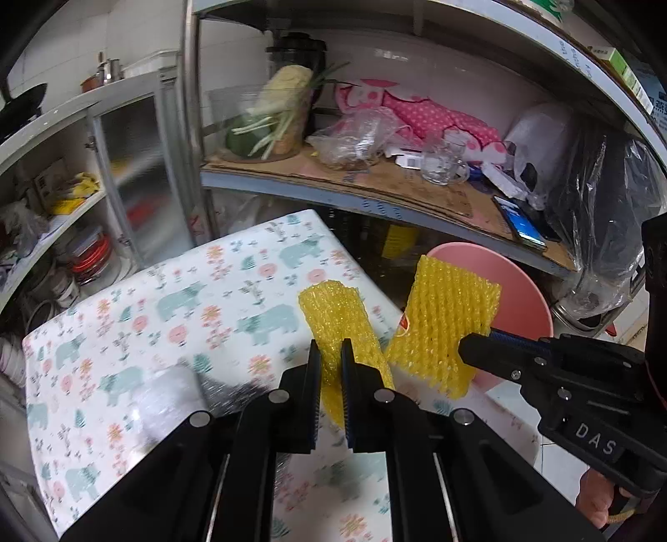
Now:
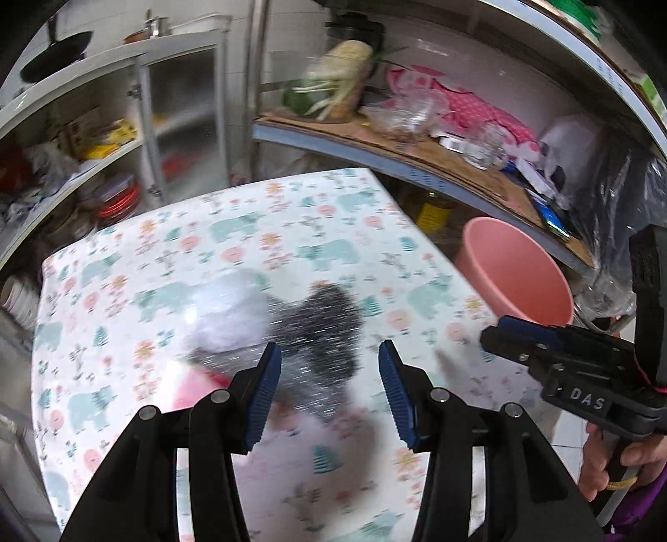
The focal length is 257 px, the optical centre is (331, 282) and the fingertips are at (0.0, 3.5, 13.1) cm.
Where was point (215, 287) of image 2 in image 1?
[150, 392]
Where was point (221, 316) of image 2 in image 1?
[160, 416]
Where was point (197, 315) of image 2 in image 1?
[141, 416]
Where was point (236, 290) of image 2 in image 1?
[168, 393]
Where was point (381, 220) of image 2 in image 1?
[325, 273]
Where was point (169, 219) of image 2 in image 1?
[121, 298]
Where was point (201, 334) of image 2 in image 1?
[148, 430]
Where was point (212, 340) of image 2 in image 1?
[159, 434]
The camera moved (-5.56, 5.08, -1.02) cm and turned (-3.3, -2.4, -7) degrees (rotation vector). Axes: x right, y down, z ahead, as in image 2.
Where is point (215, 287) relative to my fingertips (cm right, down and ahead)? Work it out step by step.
Match in image 1: (150, 392)
Lens distortion: too large to triangulate
Depth ≈ 16.1 cm
Right of the camera ≈ -7.8 cm
Down from the camera ≈ 0.3 cm
Offset = (right, down, depth) − fingertips = (-7.8, 0.3, 16.1) − (0.0, 3.5, 13.1) = (-7.8, -3.2, 3.0) cm
Between the fingers? no
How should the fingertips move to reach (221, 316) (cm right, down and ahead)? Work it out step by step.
Match in image 1: (160, 416)
Lens distortion: too large to triangulate
Depth ≈ 15.5 cm
Right of the camera ≈ -7.2 cm
Down from the camera ≈ 2.2 cm
Offset = (right, down, depth) − fingertips = (-7.2, 2.2, 15.5) − (0.0, 3.5, 13.1) = (-7.2, -1.3, 2.4) cm
Between the fingers? no
